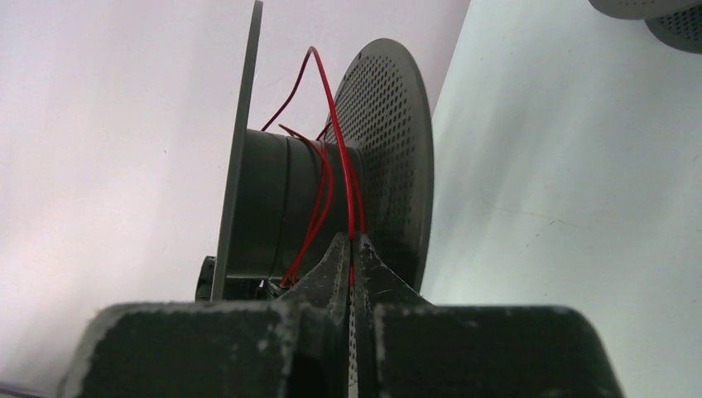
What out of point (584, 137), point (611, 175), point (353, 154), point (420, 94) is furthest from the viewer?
point (584, 137)

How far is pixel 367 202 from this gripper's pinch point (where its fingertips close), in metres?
0.03

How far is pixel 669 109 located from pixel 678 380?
0.18 meters

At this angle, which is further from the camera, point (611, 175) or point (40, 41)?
point (40, 41)

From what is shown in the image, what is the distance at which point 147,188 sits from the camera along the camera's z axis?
0.64m

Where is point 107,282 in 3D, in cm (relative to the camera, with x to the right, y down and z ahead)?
(-46.1, 15.2, 65.9)

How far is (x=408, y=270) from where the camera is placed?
127 millimetres

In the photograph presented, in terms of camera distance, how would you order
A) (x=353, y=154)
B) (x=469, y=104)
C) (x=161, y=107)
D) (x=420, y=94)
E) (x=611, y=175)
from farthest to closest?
(x=161, y=107) > (x=469, y=104) > (x=611, y=175) > (x=353, y=154) > (x=420, y=94)

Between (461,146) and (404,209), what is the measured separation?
16.74 inches

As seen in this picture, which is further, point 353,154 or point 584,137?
point 584,137

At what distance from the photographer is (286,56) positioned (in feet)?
2.13

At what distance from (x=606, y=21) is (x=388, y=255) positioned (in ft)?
1.13

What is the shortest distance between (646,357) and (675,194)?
0.11 meters

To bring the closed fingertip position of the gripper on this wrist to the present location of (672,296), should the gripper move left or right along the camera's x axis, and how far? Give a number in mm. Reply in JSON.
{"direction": "right", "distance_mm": 198}

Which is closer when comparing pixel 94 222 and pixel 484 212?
pixel 484 212

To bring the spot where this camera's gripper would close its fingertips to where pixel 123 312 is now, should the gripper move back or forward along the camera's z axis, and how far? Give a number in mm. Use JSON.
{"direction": "back", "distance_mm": 115}

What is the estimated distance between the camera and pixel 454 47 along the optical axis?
2.300 ft

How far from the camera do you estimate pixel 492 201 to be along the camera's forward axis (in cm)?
41.9

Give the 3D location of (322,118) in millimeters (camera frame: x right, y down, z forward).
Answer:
(-60, -157, 680)

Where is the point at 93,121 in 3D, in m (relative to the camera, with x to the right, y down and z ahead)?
(-0.451, -0.137, 0.610)

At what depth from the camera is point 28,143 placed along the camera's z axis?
0.60m

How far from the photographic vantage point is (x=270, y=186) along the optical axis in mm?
165

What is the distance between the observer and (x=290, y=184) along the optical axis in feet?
0.56

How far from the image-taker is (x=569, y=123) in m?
0.34

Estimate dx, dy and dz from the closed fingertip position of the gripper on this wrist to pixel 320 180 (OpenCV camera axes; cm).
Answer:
(-1.6, -2.7, 2.6)

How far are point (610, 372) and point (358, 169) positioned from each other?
0.15m

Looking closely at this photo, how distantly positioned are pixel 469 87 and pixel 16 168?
76.8 cm
